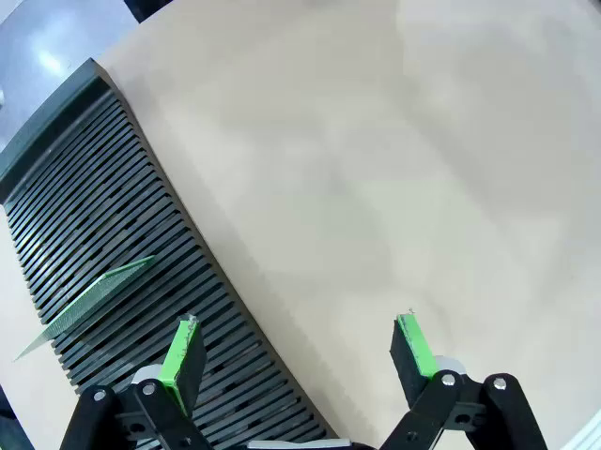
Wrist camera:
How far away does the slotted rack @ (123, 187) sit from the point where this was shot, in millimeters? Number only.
249
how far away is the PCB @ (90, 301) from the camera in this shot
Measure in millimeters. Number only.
222
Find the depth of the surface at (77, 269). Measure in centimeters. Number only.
24.6
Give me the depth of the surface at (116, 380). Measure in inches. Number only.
9.1
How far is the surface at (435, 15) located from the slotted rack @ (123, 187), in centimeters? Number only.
32.2
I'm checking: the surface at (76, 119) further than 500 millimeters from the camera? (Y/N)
N
